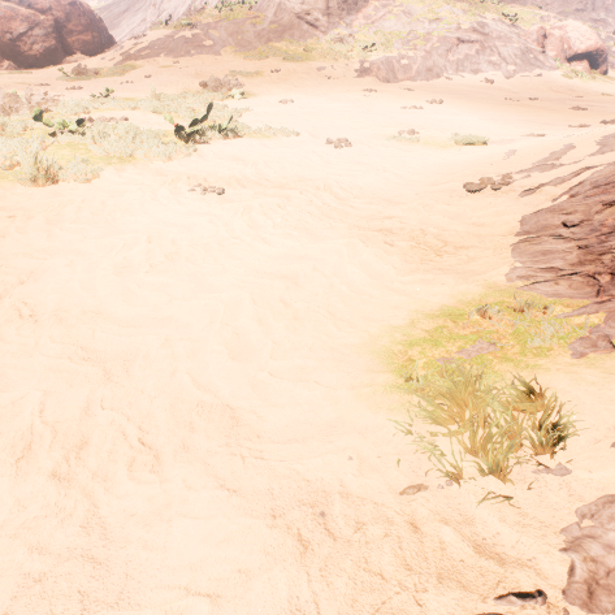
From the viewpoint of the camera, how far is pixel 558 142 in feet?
20.1

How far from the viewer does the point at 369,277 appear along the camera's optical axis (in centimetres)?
334

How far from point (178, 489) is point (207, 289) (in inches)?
66.4

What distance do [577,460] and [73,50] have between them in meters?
24.8

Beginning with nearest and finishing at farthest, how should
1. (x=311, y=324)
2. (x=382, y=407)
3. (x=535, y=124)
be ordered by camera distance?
(x=382, y=407)
(x=311, y=324)
(x=535, y=124)

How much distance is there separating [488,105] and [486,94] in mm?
4739

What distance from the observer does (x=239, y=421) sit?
199 cm

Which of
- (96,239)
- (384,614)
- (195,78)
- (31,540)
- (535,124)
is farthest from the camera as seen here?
(195,78)

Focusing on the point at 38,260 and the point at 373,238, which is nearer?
the point at 38,260

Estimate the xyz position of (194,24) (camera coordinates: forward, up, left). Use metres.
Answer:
(19.02, 14.00, 5.60)

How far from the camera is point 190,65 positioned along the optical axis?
55.4 feet

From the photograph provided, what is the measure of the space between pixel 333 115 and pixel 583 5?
42.9m

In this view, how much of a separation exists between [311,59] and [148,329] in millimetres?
19019

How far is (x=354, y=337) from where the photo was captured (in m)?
2.56

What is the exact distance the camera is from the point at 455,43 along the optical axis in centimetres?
2117

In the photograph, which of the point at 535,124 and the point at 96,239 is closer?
the point at 96,239

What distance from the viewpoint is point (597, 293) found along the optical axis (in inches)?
98.5

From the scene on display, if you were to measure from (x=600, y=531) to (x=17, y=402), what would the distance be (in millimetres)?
2407

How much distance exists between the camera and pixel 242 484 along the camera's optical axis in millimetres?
1670

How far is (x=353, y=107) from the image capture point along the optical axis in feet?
39.2

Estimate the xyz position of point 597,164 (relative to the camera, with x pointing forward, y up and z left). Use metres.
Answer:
(4.24, 1.46, -2.92)

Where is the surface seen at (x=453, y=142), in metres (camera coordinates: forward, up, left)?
(8.25, 3.34, -2.91)

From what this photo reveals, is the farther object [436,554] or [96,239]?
[96,239]
